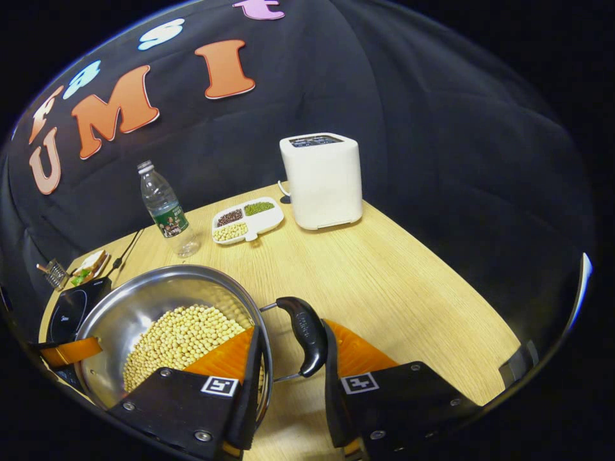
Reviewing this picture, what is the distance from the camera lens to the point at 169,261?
0.355 m

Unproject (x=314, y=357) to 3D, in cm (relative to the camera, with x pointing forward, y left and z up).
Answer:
(10.3, -0.7, -8.8)

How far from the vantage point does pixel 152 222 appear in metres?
0.585

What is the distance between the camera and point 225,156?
588 millimetres

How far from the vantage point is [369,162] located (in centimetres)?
73.2

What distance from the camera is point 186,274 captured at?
19.8 centimetres

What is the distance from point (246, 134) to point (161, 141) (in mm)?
285

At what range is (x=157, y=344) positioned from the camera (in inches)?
6.21

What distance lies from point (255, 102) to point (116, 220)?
27.20 inches

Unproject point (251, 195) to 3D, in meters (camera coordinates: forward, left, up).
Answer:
(0.572, 0.161, 0.116)

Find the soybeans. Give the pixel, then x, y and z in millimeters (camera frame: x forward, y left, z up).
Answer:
[182,336], at (171, 139, -139)

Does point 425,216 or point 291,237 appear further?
point 425,216

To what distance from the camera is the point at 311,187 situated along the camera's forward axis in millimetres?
312

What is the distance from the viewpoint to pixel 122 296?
165mm

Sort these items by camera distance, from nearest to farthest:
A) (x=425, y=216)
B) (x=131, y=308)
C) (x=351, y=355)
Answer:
(x=351, y=355) → (x=131, y=308) → (x=425, y=216)

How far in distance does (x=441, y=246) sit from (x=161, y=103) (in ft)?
3.685

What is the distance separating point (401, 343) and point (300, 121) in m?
0.713

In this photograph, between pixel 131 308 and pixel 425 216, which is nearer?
pixel 131 308
